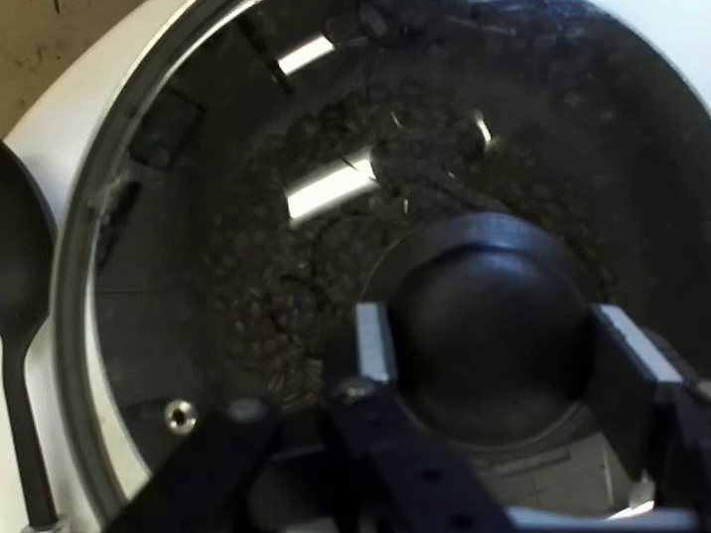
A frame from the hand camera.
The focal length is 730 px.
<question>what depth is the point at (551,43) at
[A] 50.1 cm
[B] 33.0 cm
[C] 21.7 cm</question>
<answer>C</answer>
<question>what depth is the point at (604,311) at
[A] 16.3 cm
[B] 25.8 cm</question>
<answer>A</answer>
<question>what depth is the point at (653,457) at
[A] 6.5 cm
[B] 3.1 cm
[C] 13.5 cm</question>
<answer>C</answer>
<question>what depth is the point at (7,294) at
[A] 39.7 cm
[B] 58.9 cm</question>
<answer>A</answer>
